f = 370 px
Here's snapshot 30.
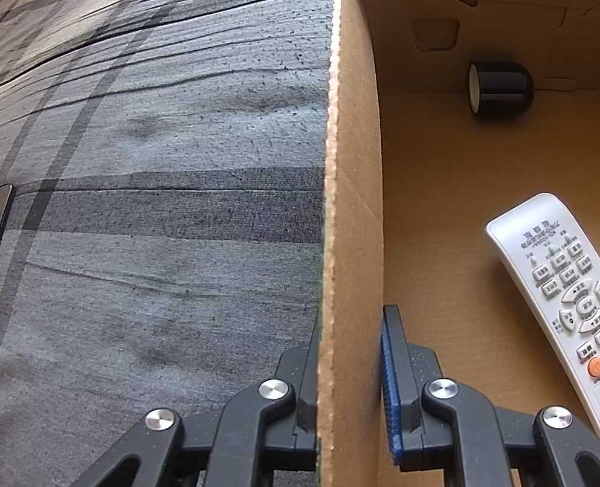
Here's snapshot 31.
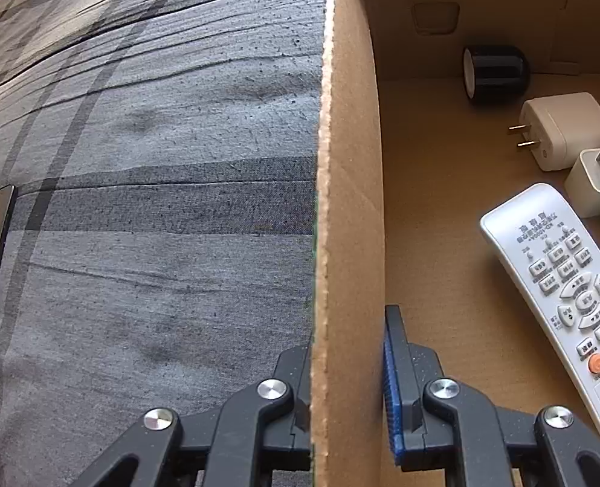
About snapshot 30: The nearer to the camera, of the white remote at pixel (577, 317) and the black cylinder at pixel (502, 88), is the white remote.
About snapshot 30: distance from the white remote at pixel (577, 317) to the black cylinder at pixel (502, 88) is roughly 14.4 centimetres
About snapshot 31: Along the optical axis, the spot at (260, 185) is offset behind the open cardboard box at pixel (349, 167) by 12.8 centimetres.
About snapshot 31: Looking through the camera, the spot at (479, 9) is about 17.2 centimetres away.
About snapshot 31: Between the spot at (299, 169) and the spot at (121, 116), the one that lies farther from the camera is the spot at (121, 116).
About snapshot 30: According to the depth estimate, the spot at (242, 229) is 21.9 centimetres from the camera.
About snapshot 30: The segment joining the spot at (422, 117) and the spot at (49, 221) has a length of 30.6 centimetres.
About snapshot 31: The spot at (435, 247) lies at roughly 17.9 centimetres from the camera.
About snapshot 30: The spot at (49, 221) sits 26.5 centimetres from the camera.
